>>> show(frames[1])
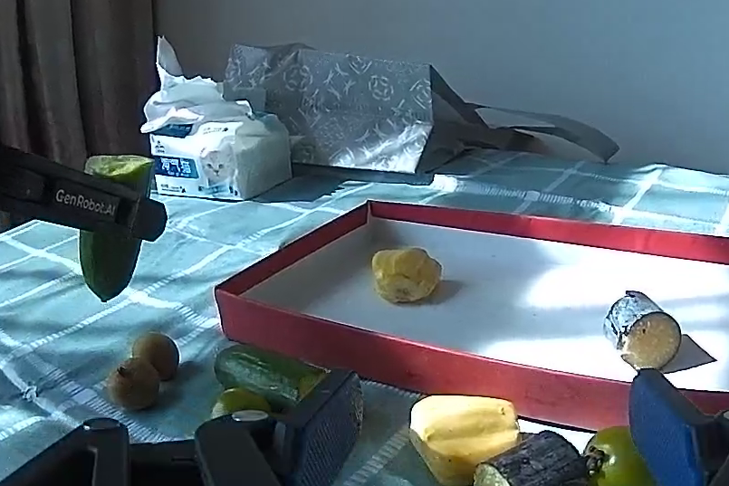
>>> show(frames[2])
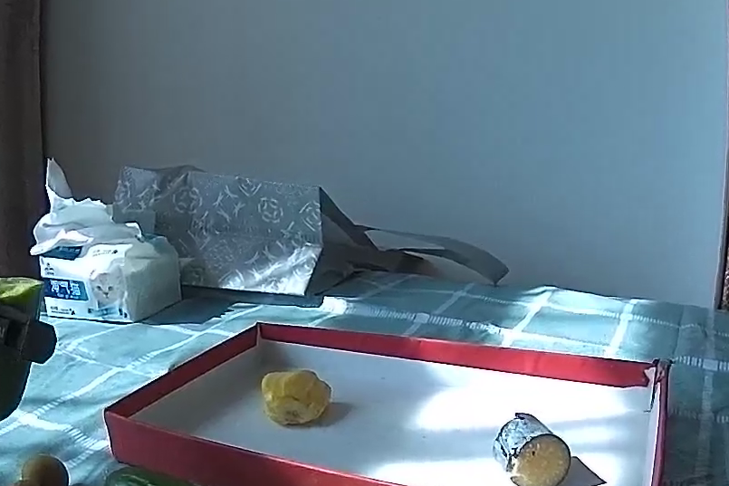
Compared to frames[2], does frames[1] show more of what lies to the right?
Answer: No.
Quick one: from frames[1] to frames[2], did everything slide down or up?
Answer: Down.
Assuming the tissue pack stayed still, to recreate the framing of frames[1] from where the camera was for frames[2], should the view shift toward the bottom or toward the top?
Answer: Toward the bottom.
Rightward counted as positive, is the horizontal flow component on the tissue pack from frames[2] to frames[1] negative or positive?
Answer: Positive.
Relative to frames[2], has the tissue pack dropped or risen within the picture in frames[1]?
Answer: Risen.
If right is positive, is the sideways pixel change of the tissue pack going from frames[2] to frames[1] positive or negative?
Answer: Positive.
